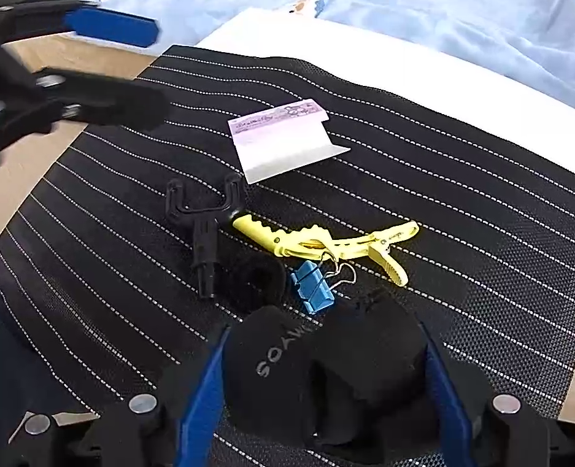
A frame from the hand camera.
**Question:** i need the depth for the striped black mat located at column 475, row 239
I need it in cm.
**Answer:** Estimated at 20.2 cm.

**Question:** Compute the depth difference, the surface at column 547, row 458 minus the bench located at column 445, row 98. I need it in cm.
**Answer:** Close to -21.2 cm.

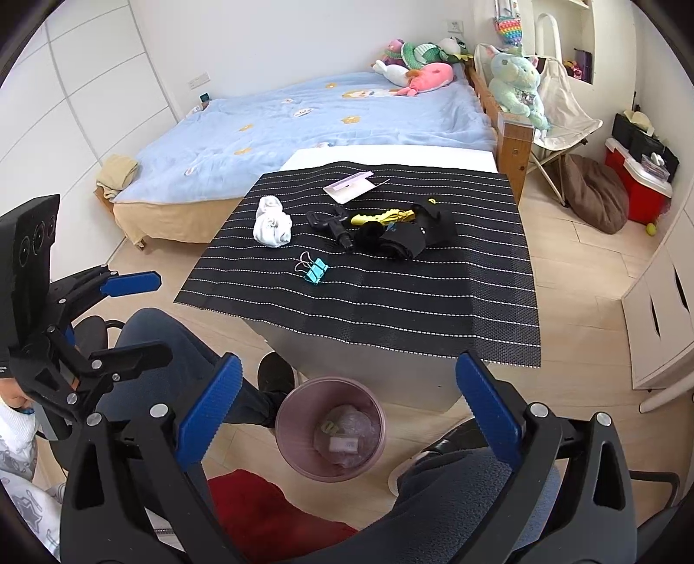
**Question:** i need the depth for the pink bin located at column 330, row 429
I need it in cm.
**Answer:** Estimated at 57.5 cm.

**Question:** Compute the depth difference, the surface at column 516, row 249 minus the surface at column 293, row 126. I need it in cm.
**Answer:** Close to -58.9 cm.

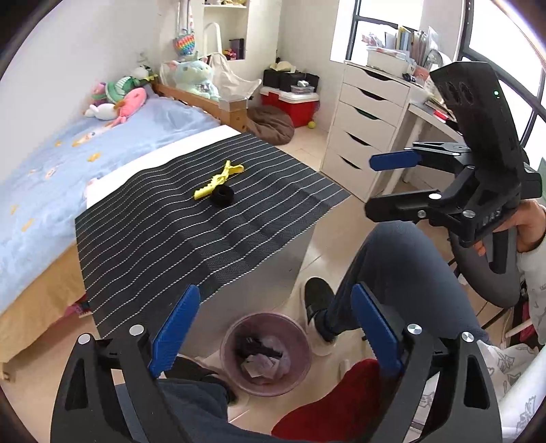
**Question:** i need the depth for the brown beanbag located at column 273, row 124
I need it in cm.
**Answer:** Estimated at 137.9 cm.

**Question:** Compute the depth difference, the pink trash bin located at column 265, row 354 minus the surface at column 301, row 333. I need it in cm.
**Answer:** Close to 8.5 cm.

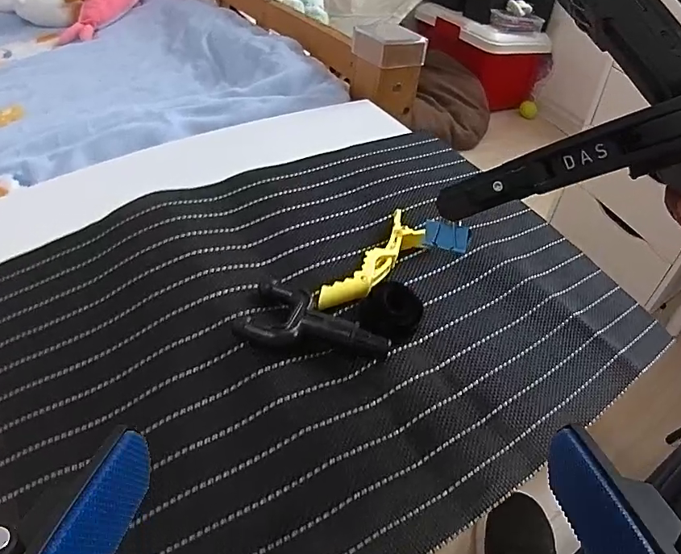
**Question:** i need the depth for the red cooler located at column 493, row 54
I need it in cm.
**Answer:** Estimated at 142.6 cm.

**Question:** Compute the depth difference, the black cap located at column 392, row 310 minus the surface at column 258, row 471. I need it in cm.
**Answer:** Close to 7.3 cm.

